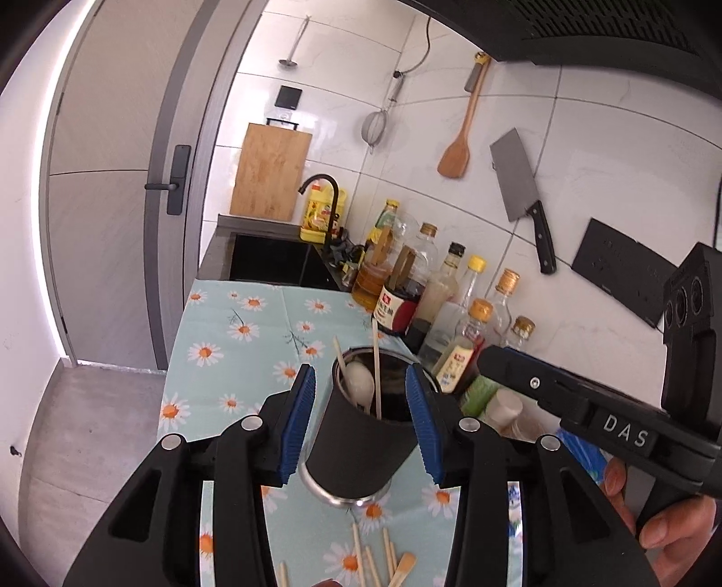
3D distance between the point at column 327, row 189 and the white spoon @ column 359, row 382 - 916 millimetres
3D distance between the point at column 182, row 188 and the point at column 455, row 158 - 964 millimetres
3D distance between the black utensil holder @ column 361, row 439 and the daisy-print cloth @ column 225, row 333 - 364 millimetres
